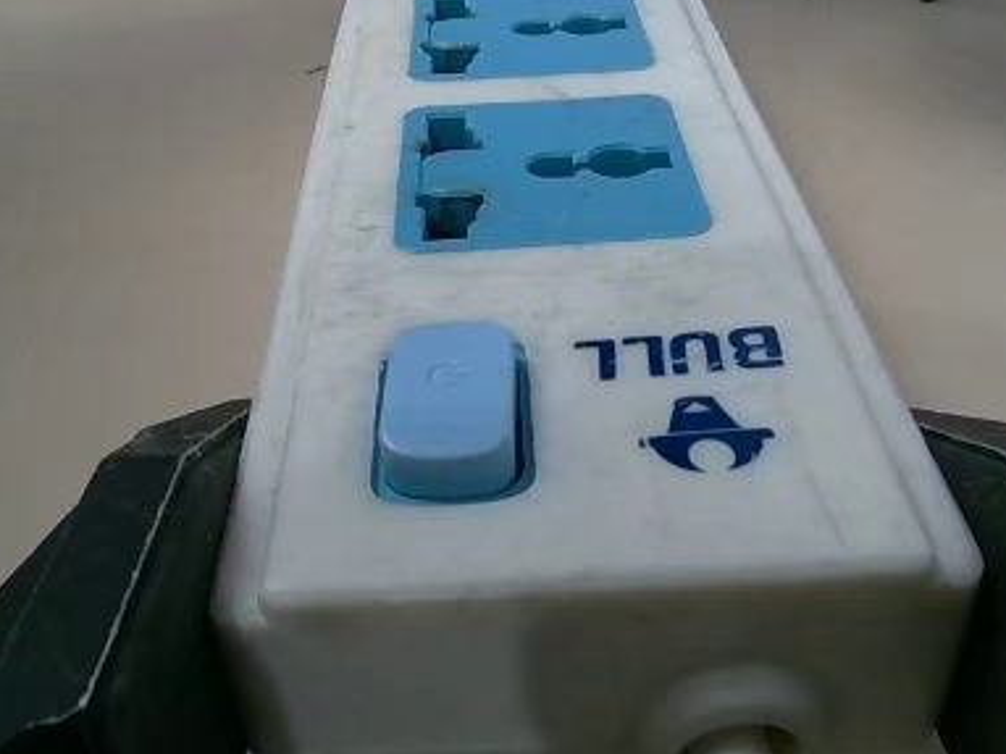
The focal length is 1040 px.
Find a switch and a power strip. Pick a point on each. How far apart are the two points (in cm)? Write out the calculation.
Switch: pixel (450, 413), depth ≈ 7.6 cm
Power strip: pixel (594, 505), depth ≈ 7.4 cm
Gap across the image ≈ 1.2 cm
Depth gap = 7.6 - 7.4 = 0.2 cm
Total distance = sqrt(gap across the image^2 + depth gap^2) = sqrt(1.2^2 + 0.2^2) = 1.2 cm
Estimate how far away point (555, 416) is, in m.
0.08
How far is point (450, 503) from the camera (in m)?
0.07
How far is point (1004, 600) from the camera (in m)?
0.07
